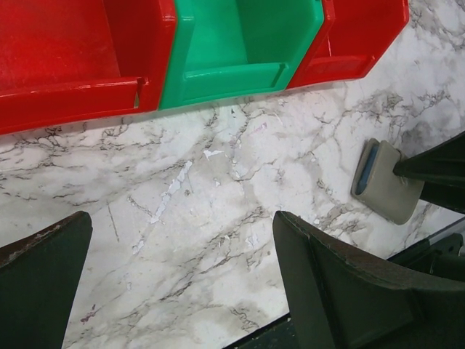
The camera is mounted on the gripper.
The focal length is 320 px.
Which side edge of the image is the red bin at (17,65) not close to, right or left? Right
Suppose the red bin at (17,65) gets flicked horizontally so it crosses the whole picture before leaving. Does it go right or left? Right
